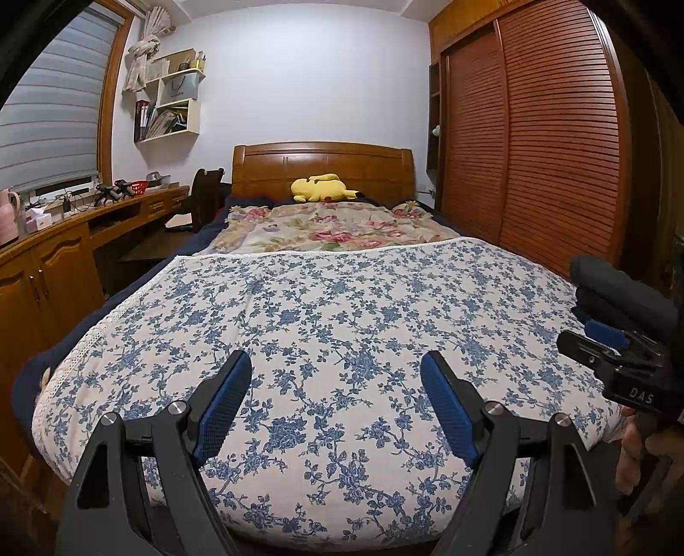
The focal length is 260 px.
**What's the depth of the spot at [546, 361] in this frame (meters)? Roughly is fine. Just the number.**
0.38

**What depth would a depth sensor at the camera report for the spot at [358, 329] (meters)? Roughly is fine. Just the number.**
0.52

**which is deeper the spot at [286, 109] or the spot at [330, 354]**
spot at [286, 109]

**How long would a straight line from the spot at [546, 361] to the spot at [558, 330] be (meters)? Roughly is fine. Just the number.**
0.16

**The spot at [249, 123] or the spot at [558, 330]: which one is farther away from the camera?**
spot at [249, 123]

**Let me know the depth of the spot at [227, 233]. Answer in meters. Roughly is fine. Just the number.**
1.18

